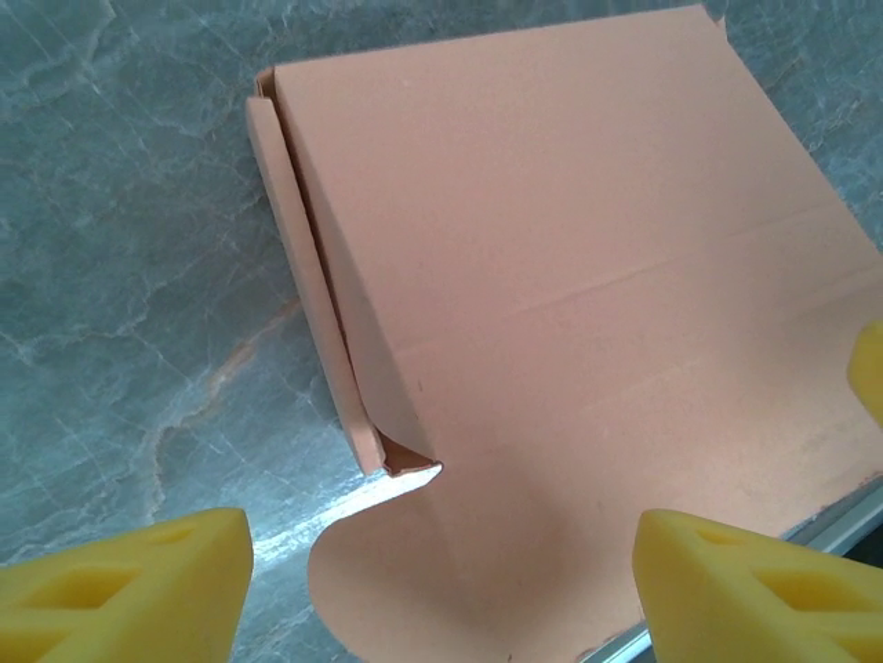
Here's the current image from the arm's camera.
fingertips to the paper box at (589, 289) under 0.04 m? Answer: Nope
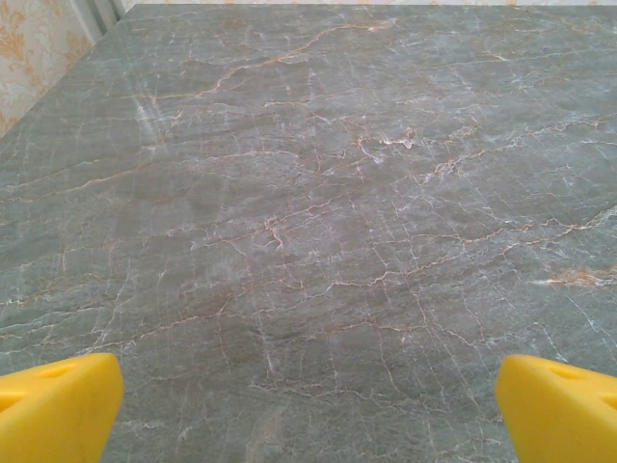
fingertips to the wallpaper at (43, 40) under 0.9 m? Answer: Yep
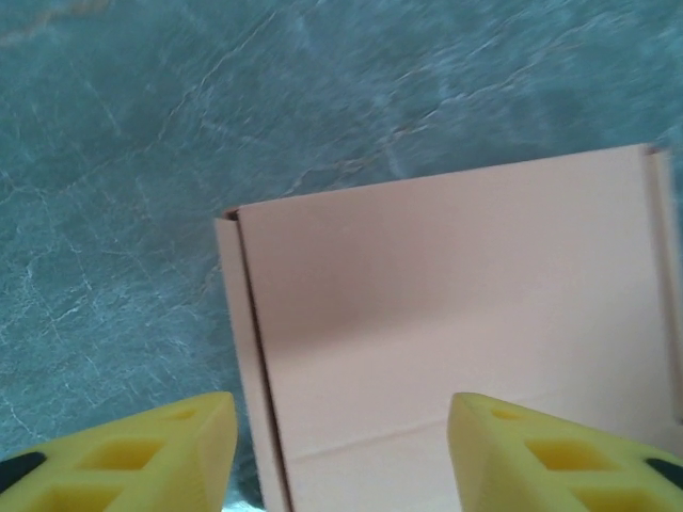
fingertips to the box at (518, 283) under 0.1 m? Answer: Yep
